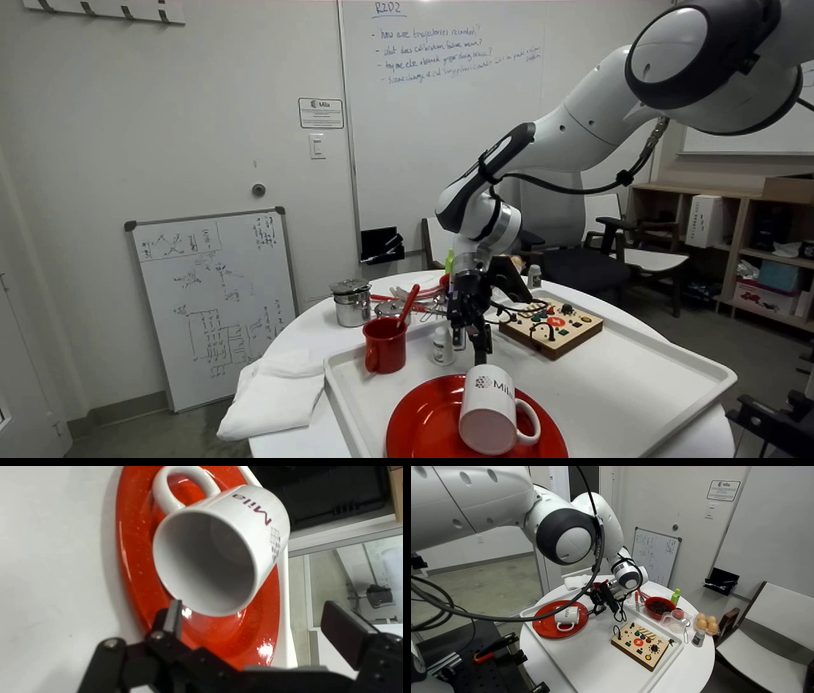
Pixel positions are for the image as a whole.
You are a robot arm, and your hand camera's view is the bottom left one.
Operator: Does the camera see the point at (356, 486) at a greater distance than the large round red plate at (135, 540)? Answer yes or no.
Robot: Yes.
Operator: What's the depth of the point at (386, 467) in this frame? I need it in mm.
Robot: 1072
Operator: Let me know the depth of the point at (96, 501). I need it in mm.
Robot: 172
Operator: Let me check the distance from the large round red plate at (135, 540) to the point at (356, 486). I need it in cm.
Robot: 136.2
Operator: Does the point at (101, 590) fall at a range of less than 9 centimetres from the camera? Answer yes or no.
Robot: No.
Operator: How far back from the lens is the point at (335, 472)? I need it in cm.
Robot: 115.8
